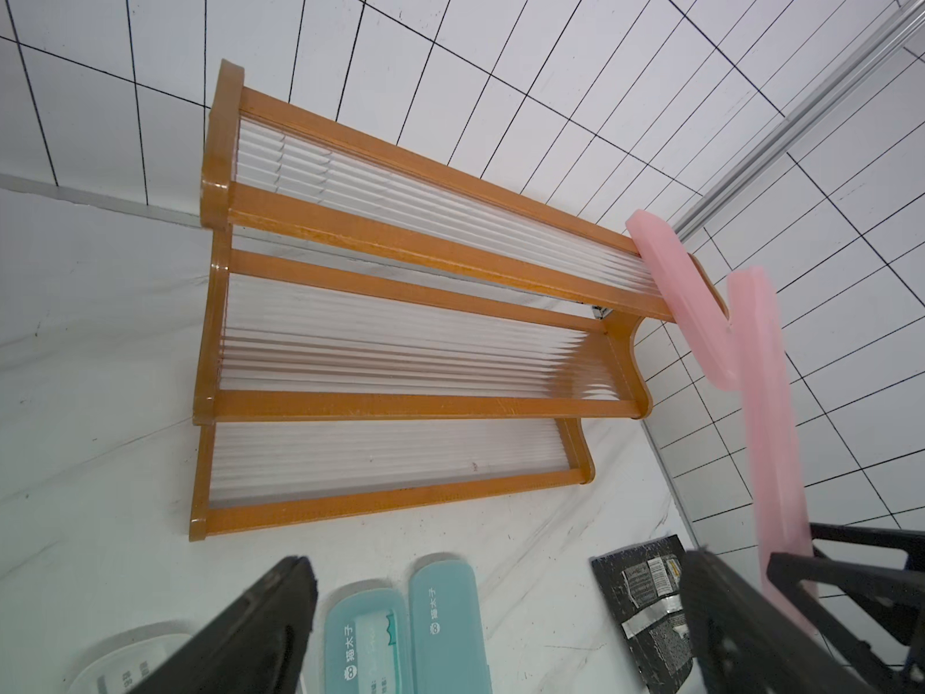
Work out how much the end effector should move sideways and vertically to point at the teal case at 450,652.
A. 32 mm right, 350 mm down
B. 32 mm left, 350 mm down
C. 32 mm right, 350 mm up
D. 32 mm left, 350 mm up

B

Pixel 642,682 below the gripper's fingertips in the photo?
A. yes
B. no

A

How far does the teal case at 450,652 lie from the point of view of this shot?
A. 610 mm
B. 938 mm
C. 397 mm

C

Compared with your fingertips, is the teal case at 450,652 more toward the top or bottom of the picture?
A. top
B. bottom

B

